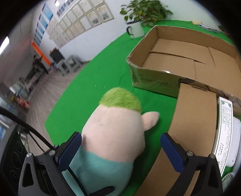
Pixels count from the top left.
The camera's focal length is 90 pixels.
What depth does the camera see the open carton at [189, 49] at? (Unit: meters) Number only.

0.243

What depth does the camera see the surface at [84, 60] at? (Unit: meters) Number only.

2.167

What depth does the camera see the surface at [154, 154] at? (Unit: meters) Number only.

0.137

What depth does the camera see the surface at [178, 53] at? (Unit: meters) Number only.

0.241

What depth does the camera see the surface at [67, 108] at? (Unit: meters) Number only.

0.310

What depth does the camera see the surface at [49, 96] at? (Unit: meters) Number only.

2.140

